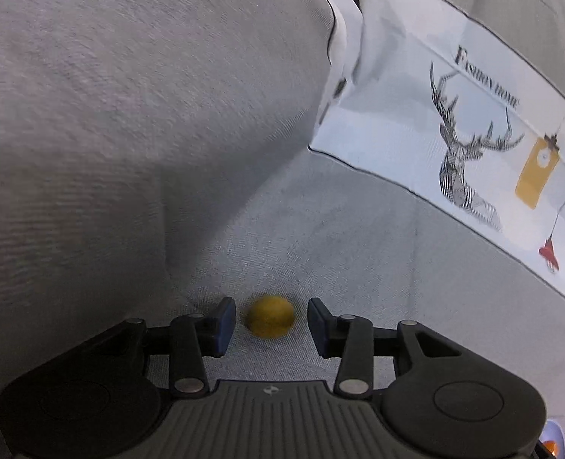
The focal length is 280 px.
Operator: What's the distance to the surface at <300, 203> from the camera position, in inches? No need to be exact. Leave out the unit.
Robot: 10
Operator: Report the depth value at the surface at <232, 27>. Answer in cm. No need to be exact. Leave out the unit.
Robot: 10
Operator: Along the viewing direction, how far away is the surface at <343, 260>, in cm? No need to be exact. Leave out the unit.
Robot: 22
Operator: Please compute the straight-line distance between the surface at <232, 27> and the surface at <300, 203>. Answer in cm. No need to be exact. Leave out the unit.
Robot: 16
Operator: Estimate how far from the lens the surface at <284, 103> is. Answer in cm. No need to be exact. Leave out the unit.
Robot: 14
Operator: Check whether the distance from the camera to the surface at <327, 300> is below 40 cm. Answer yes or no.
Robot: yes
